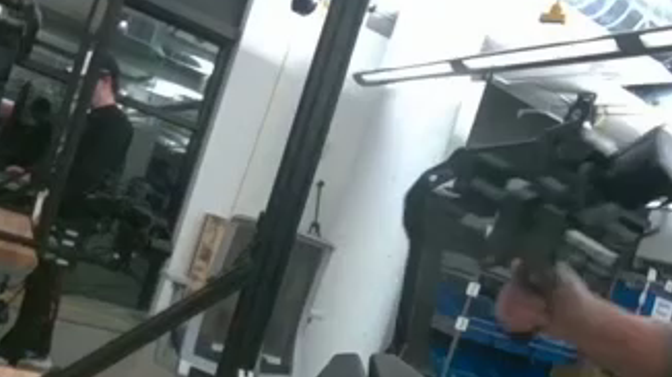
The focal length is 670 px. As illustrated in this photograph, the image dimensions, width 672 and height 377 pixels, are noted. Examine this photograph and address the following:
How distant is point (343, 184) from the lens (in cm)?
422.7

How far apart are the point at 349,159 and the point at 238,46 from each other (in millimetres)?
1115

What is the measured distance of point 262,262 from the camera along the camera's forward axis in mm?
770

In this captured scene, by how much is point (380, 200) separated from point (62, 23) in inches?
80.63

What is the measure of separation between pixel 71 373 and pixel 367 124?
365.6cm

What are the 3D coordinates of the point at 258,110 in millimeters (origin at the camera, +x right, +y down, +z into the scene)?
(-522, -516, 4564)

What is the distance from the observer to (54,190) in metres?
2.323

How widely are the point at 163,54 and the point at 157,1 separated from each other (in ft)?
1.125

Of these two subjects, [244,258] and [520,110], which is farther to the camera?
[520,110]

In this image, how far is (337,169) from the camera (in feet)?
13.932

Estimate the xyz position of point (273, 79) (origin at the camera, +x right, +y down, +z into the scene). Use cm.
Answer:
(-42.5, -72.4, 459.1)

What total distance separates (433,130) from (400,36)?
604 mm

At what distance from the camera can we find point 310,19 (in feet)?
15.270

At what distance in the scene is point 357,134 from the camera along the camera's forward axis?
4.277 meters

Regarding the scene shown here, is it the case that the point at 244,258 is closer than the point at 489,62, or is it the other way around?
the point at 244,258

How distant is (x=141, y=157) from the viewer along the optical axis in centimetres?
458.3

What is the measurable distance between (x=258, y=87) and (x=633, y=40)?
2.520 m

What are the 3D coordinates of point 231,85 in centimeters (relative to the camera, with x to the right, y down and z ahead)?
(-70.0, -68.1, 456.4)

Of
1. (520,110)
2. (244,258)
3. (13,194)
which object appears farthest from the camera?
(520,110)

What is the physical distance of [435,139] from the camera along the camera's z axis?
4.233 m

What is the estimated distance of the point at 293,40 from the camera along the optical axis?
4627 millimetres

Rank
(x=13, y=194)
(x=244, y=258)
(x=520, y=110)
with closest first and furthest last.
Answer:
1. (x=244, y=258)
2. (x=13, y=194)
3. (x=520, y=110)
